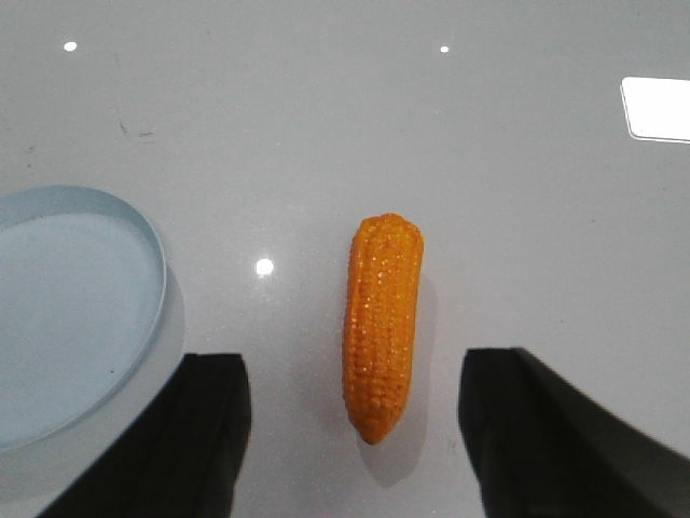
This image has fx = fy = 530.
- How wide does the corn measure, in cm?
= 4.0
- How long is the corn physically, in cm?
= 13.5
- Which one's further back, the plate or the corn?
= plate
